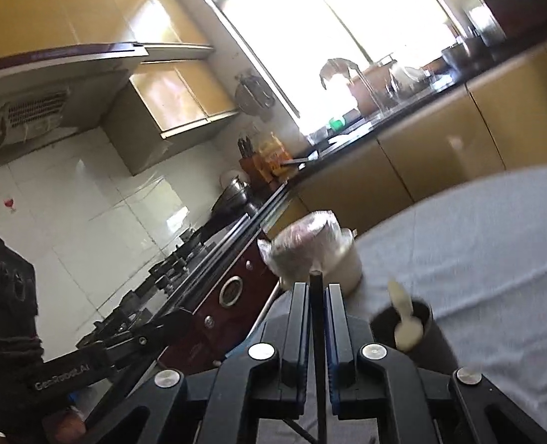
Along the camera's viewing axis, the surface at (407,334) is 25 cm out.
The surface at (456,64) has a depth from the camera of 115 cm.
The distance between the lens and the surface at (384,238) is 69 cm.
The z-distance from the camera to the surface at (306,38) is 158 cm.
As far as I can tell, the surface at (168,62) is 144 cm from the camera.
Seen from the camera, the surface at (336,37) lies at a depth of 152 cm.
The photo places the surface at (196,46) at a depth of 155 cm.
